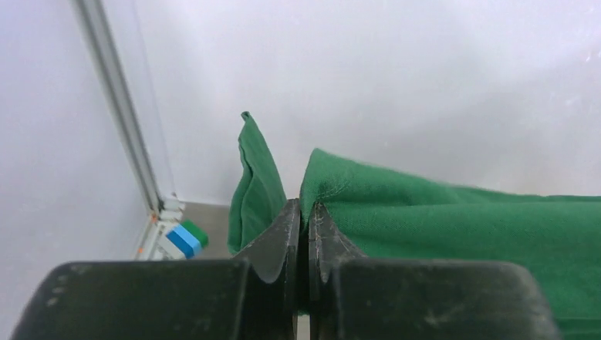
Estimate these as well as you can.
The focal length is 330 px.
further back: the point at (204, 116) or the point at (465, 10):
the point at (204, 116)
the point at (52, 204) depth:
46.0 cm
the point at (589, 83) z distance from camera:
53.0 cm
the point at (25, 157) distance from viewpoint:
40.7 cm
